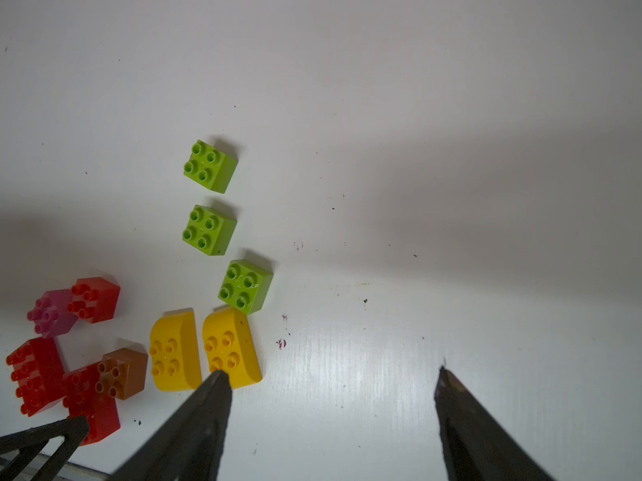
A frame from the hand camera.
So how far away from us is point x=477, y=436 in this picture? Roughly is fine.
7 cm

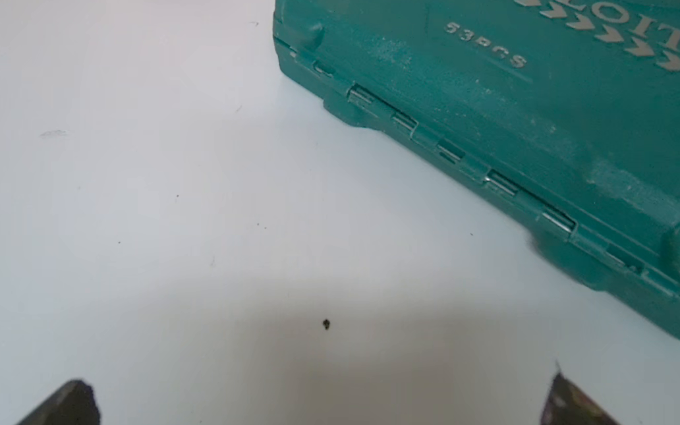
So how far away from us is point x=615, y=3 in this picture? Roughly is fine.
22 cm

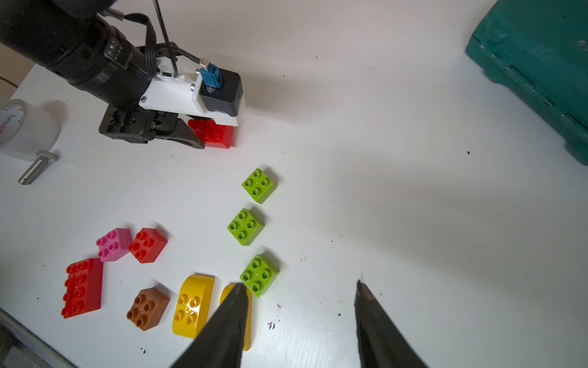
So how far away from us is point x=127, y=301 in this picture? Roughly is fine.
27 cm

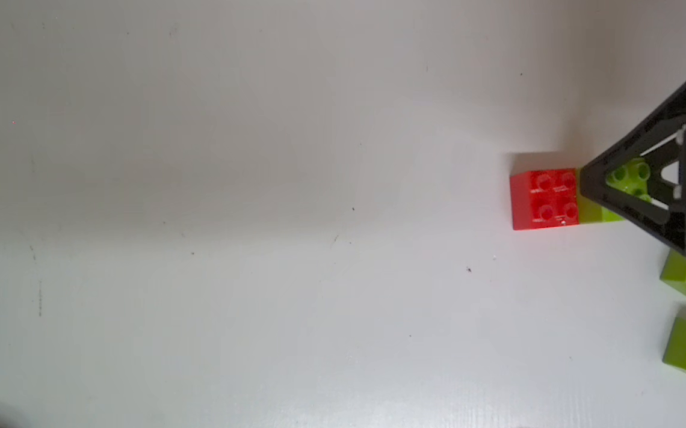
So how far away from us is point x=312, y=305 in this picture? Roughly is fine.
22 cm

